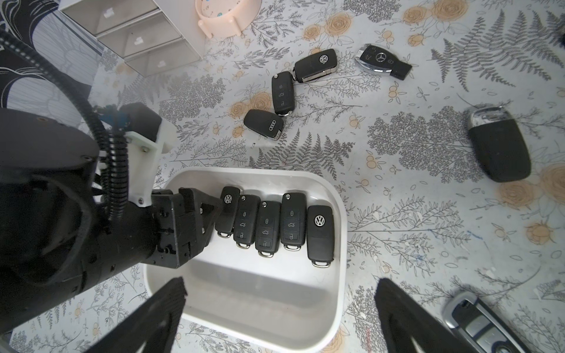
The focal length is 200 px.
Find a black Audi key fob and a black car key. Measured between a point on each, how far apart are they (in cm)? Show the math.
Black Audi key fob: pixel (495, 135), depth ≈ 21.3 cm
Black car key: pixel (269, 209), depth ≈ 26.9 cm
Difference in the image plane ≈ 25.9 cm
Depth difference = 26.9 - 21.3 = 5.6 cm
Distance = √(difference in the image plane² + depth difference²) = √(25.9² + 5.6²) = 26.5 cm
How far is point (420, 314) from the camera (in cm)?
7.1
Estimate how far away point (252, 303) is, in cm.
25.9
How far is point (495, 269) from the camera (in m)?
0.201
